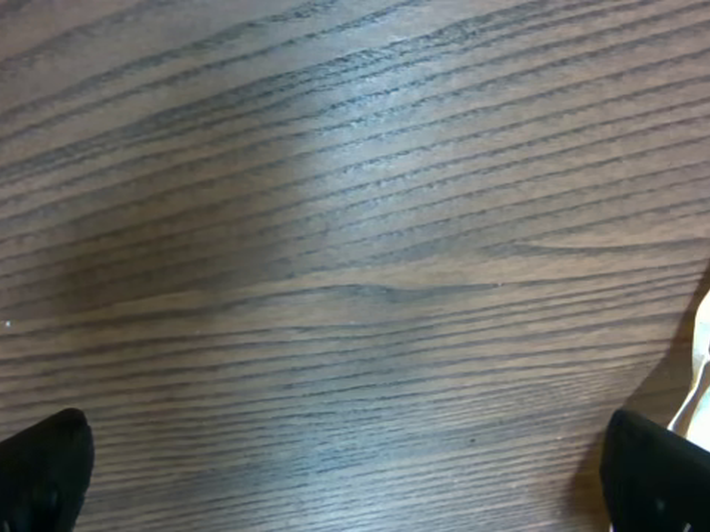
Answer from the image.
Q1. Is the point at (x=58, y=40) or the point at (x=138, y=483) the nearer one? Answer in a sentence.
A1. When the point at (x=58, y=40) and the point at (x=138, y=483) are compared by distance to the camera, the closer is the point at (x=58, y=40).

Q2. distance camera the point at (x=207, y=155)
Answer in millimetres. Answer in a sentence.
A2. The range from the camera to the point at (x=207, y=155) is 159 mm.

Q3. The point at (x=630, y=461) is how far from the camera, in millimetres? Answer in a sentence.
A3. The point at (x=630, y=461) appears at a camera distance of 86 mm.

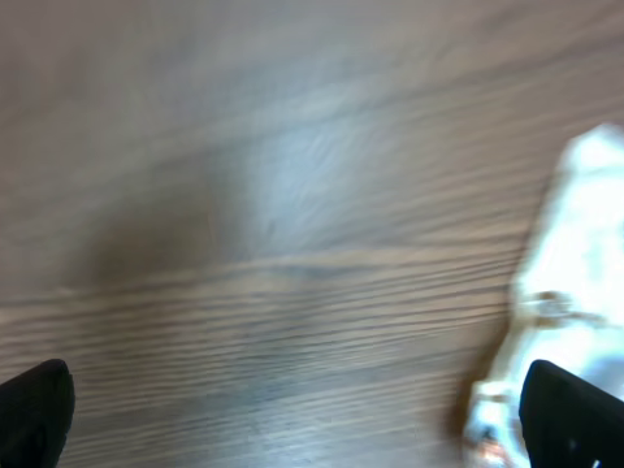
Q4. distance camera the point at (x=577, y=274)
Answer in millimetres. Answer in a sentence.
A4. The range from the camera to the point at (x=577, y=274) is 271 mm.

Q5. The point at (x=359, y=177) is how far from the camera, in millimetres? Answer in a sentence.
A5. The point at (x=359, y=177) appears at a camera distance of 244 mm.

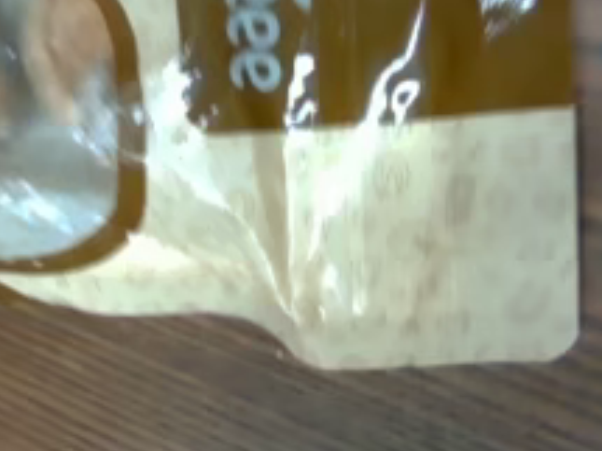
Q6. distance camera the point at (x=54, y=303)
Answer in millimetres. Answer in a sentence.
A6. The range from the camera to the point at (x=54, y=303) is 203 mm.

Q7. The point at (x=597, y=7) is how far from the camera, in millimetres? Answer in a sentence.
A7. The point at (x=597, y=7) appears at a camera distance of 169 mm.

